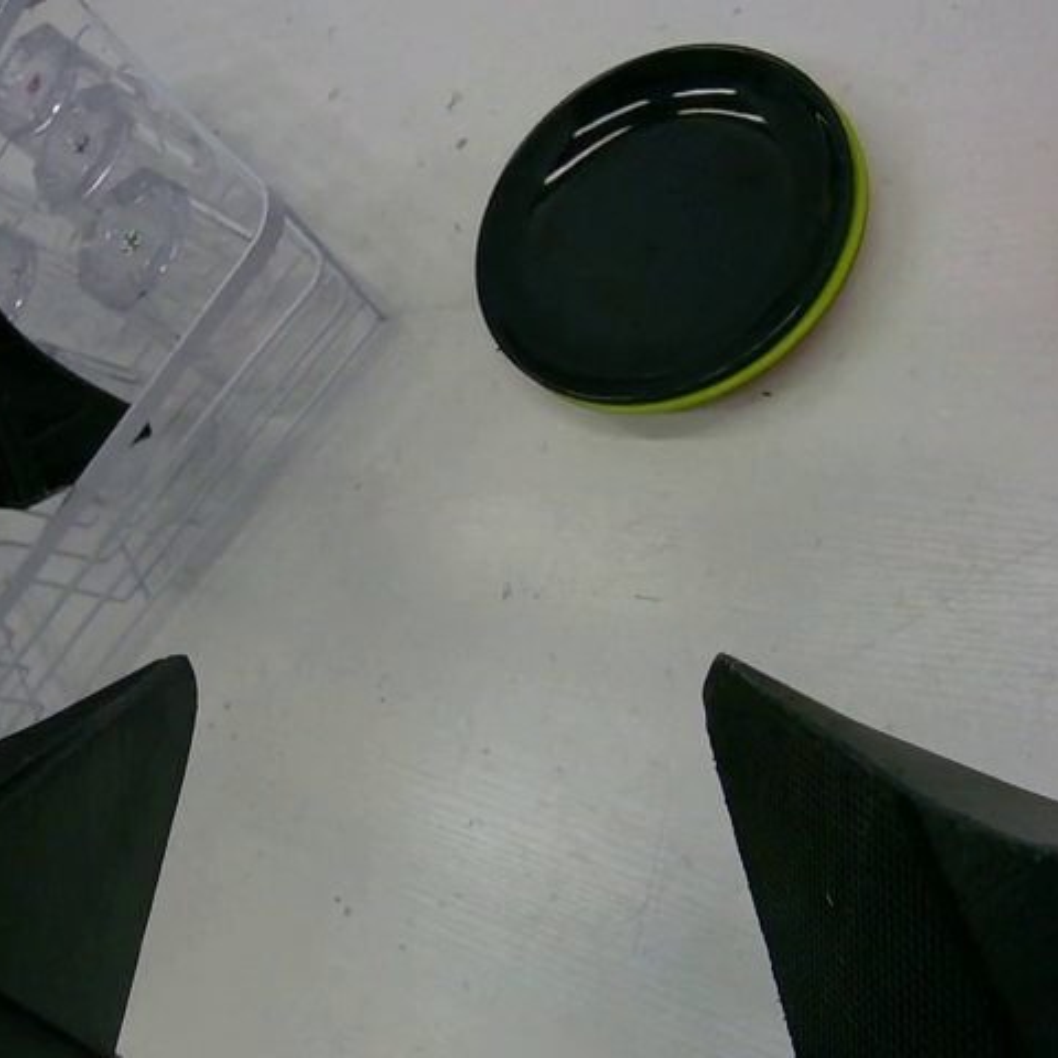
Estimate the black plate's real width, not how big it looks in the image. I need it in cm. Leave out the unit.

14.6

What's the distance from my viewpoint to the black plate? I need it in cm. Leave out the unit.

34.1

